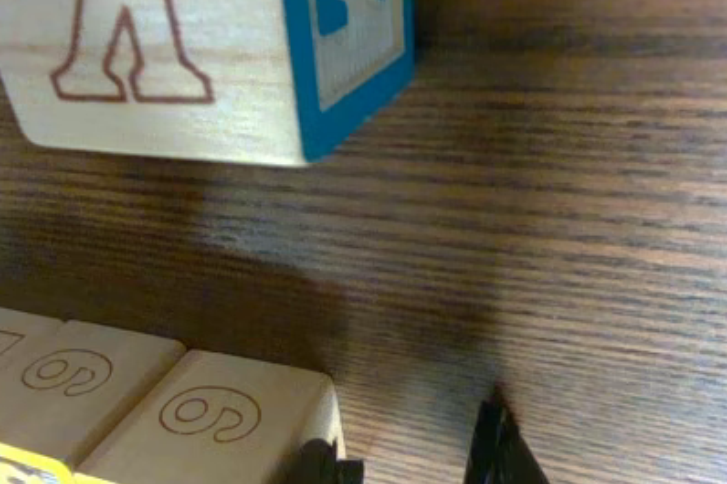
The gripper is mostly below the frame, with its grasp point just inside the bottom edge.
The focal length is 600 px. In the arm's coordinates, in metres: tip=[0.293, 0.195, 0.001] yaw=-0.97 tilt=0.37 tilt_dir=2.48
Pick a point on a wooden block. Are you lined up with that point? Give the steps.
Wooden block: at (22, 430)
Spot straight below the gripper: (395, 421)
Error right in the image: about -0.055 m
Error up in the image: about 0.004 m
Image right, in the arm's axes = (cos(yaw), sin(yaw)) = (cos(-0.97), sin(-0.97)) = (0.565, -0.825)
Image up, in the arm's axes = (-sin(yaw), cos(yaw)) = (0.825, 0.565)
Move = error right * image right + error up * image up = -0.055 * (0.565, -0.825) + 0.004 * (0.825, 0.565) = (-0.028, 0.048) m
New position = tip + move = (0.293, 0.195) + (-0.028, 0.048) = (0.265, 0.243) m
Distance to move = sqrt((-0.028)^2 + 0.048^2) = 0.056 m
Lined up (within 0.02 m)? 0.056 >= 0.02, so no
